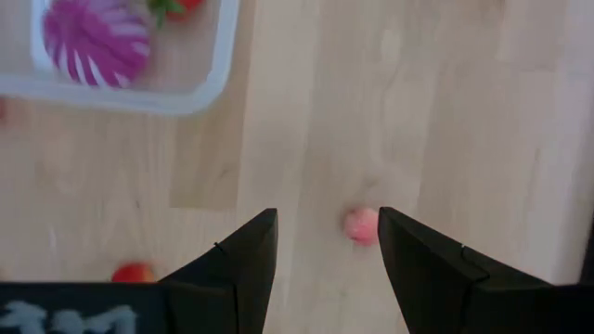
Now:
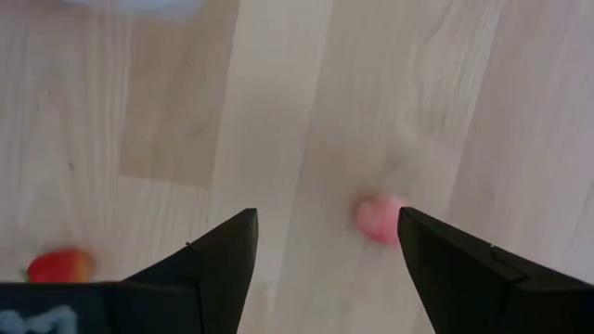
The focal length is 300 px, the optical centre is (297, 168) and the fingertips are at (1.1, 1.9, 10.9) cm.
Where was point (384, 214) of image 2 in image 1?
[365, 222]
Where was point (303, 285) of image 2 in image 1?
[309, 280]
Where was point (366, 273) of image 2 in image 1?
[355, 268]
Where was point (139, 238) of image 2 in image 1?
[186, 252]
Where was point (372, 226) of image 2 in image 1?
[356, 232]
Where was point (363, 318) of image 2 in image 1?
[356, 306]
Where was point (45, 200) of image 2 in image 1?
[119, 228]
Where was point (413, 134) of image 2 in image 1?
[382, 162]
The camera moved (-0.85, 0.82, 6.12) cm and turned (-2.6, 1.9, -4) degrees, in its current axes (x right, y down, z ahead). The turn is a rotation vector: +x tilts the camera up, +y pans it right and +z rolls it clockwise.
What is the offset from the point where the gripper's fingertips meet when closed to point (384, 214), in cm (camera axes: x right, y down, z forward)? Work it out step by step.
In image 1: (365, 222)
Lens distortion: small
Corrected for the turn = (365, 222) rotated by (2.6, -1.9, 4) degrees = (351, 212)
Disparity in x = 351 - 384 = -33 px
Pixels from centre = 351 - 297 = 54 px
Depth = (focal length · move right - pixels from centre · move ahead) / disparity = (300 · (-0.85) - 54 · 6.12) / (-33) = (-255 - 330.48) / (-33) = -585.48 / (-33) = 17.7 cm
Right of the camera = (x - centre x) · depth / focal length = (384 - 297) · 17.7 / 300 = 5.1 cm
Down from the camera = (y - centre y) · depth / focal length = (214 - 168) · 17.7 / 300 = 2.7 cm
From the fingertips = (right, down, depth) - fingertips = (5.1, 2.7, 17.7) - (1.1, 1.9, 10.9) = (4.0, 0.8, 6.8) cm
Between the fingers? no
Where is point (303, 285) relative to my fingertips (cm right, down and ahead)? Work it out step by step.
In image 1: (309, 280)
Lens distortion: small
Corrected for the turn = (309, 280) rotated by (2.6, -1.9, 4) degrees = (292, 265)
Disparity in y = 265 - 285 = -20 px
Pixels from centre = 265 - 168 = 97 px
Depth = (focal length · move down - pixels from centre · move ahead) / disparity = (300 · 0.82 - 97 · 6.12) / (-20) = (246 - 593.64) / (-20) = -347.64 / (-20) = 17.4 cm
Right of the camera = (x - centre x) · depth / focal length = (303 - 297) · 17.4 / 300 = 0.3 cm
Down from the camera = (y - centre y) · depth / focal length = (285 - 168) · 17.4 / 300 = 6.8 cm
From the fingertips = (right, down, depth) - fingertips = (0.3, 6.8, 17.4) - (1.1, 1.9, 10.9) = (-0.8, 4.9, 6.5) cm
Between the fingers? no
